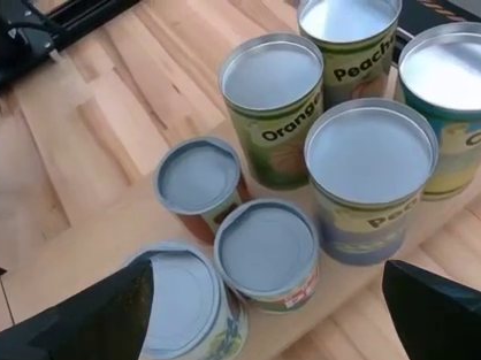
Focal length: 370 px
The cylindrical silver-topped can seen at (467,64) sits 189 mm from the gripper's fingertips.
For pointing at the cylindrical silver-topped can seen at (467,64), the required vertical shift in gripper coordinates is up.
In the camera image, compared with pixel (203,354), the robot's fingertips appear higher.
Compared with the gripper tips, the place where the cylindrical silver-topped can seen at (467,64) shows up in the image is higher.
